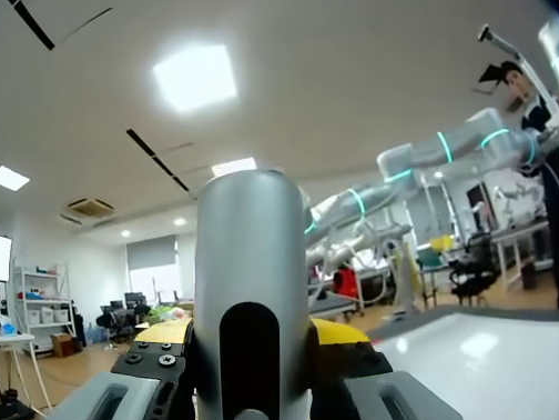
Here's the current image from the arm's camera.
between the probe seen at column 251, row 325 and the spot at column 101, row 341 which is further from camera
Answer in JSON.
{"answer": "spot at column 101, row 341"}

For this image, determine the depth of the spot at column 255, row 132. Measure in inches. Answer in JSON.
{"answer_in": 104.5}

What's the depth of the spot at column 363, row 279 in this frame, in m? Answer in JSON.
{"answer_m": 4.273}

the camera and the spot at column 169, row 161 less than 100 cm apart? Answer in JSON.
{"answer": false}

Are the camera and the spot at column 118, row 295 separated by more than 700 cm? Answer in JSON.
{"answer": false}

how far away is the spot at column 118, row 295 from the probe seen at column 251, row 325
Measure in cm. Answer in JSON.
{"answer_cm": 595.2}

